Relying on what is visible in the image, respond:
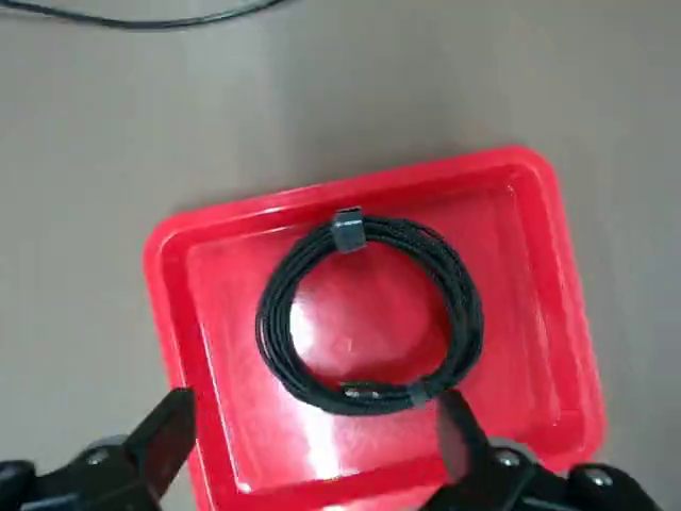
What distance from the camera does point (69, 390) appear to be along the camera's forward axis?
35.3 cm

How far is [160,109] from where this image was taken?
0.350m

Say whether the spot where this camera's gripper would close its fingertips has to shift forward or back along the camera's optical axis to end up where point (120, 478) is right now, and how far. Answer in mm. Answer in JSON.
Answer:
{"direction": "back", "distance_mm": 70}

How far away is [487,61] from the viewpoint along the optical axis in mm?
353

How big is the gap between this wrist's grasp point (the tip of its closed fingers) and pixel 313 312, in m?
0.199

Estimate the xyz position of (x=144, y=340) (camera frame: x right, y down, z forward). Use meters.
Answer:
(-0.170, 0.068, 0.353)

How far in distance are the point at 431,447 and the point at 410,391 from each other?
69 mm

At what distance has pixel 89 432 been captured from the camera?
1.162 feet

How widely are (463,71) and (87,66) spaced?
0.321 meters

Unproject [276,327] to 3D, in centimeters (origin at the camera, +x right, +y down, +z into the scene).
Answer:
(-5.4, 5.4, 33.7)

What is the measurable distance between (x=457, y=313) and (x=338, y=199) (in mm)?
129

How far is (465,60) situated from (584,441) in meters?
0.333

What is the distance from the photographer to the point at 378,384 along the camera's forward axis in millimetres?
339

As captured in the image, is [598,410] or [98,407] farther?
[98,407]

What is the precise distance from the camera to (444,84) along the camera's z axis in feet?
1.159

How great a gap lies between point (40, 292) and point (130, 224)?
0.097 meters

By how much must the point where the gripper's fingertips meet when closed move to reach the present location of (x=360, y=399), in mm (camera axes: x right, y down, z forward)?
(23, 61, 177)

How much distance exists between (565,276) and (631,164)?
12.5cm

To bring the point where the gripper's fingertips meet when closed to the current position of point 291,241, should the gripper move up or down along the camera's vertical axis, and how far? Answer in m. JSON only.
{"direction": "up", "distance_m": 0.068}

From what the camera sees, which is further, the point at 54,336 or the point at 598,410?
the point at 54,336

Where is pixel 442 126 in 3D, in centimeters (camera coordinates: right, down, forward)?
(8.6, -11.6, 35.4)

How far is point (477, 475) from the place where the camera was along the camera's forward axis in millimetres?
90

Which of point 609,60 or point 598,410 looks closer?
point 598,410

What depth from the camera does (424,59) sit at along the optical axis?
0.353 metres

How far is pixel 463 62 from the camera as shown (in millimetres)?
353
